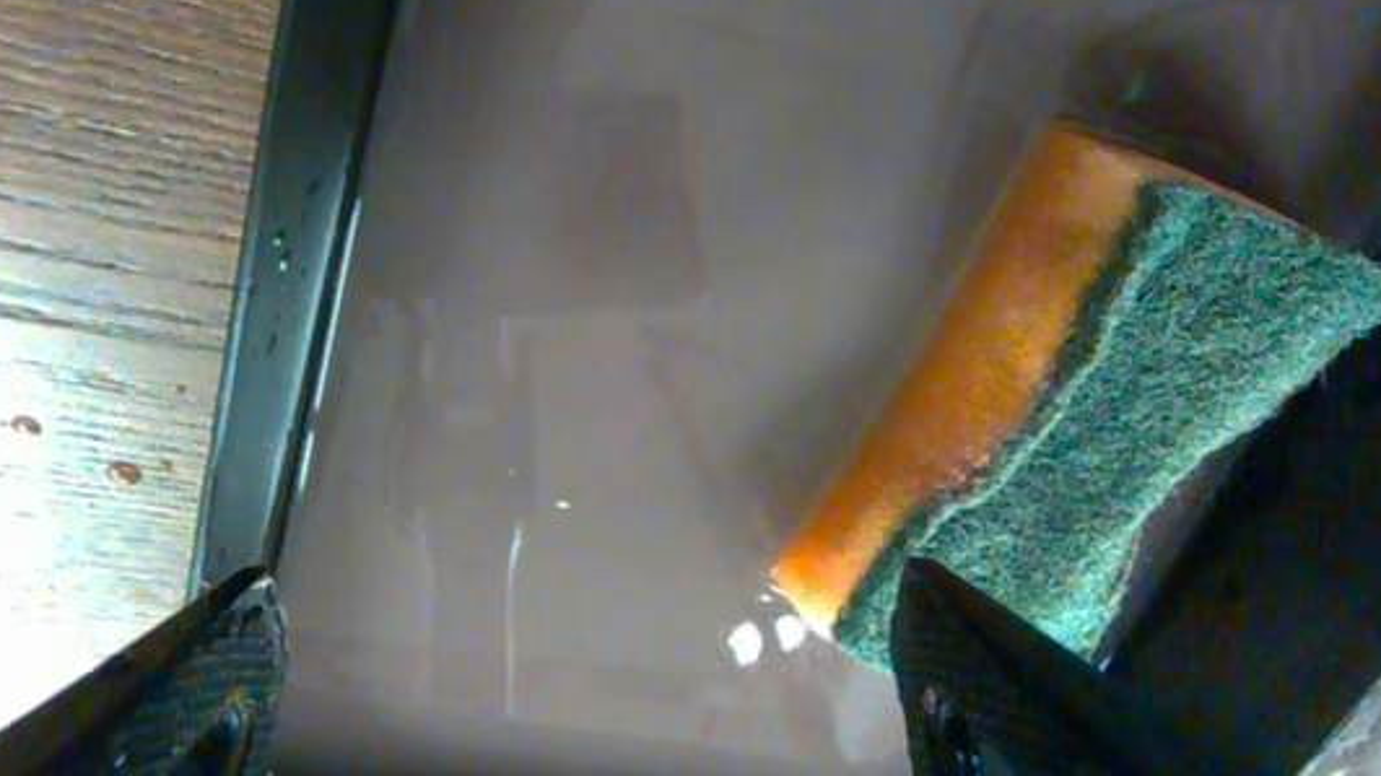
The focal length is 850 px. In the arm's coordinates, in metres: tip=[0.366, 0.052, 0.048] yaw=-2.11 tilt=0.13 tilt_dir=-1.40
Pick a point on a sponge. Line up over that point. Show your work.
Sponge: pixel (1088, 426)
Going straight down, the gripper lands at: (559, 399)
Error right in the picture ≈ 0.079 m
Error up in the picture ≈ 0.004 m
Picture right, in the arm's axes = (cos(yaw), sin(yaw)) = (cos(-2.11), sin(-2.11)) = (-0.513, -0.858)
Picture up, in the arm's axes = (-sin(yaw), cos(yaw)) = (0.858, -0.513)
Move = error right × picture right + error up × picture up = 0.079 × (-0.513, -0.858) + 0.004 × (0.858, -0.513) = (-0.037, -0.070) m
Goal = tip + move = (0.366, 0.052) + (-0.037, -0.070) = (0.329, -0.018) m
Distance to move = √((-0.037)² + (-0.070)²) = 0.079 m
Lined up before the move (within 0.02 m)? 0.079 ≥ 0.02, so no
